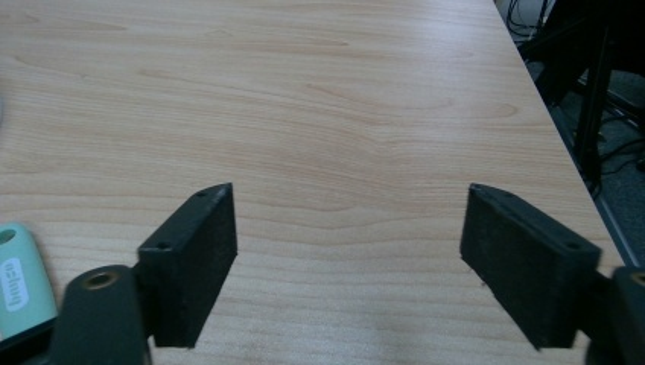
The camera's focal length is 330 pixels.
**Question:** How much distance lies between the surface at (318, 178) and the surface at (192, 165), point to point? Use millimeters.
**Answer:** Around 68 mm.

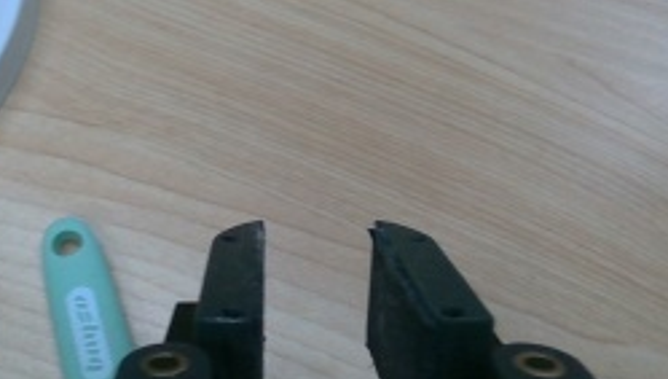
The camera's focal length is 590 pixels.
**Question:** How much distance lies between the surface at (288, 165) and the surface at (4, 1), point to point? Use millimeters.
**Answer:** Around 104 mm.

